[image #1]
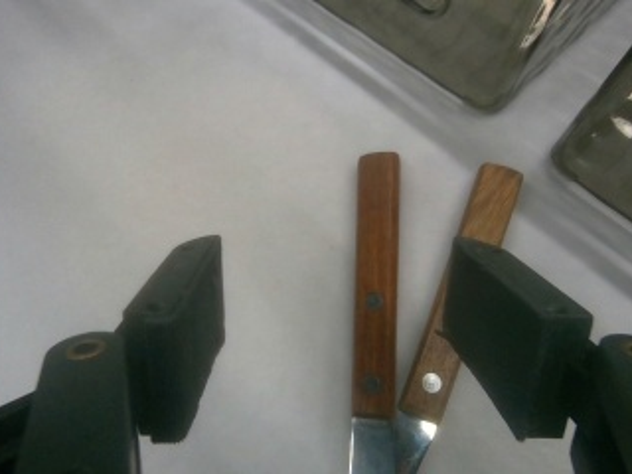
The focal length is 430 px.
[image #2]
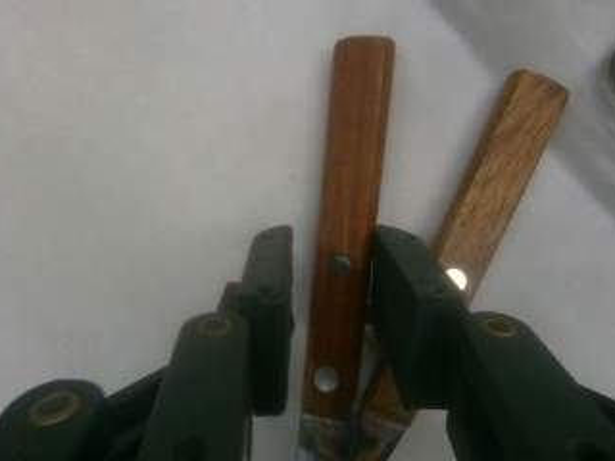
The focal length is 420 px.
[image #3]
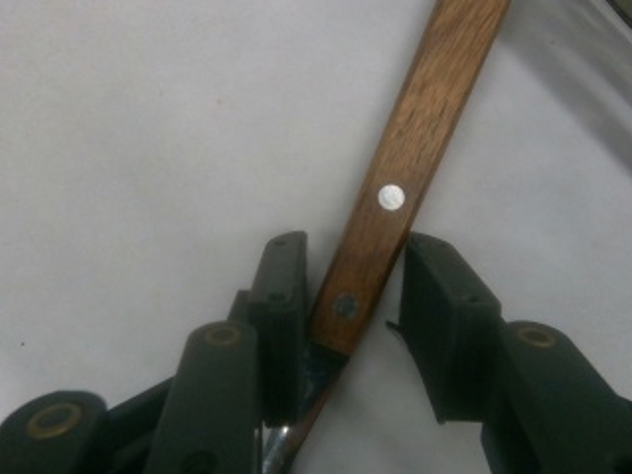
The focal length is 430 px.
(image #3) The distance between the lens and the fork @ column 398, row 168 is 10 cm.
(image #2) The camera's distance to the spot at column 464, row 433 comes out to 7 cm.
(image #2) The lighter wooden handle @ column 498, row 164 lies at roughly 11 cm from the camera.
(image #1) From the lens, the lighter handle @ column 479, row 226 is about 16 cm away.
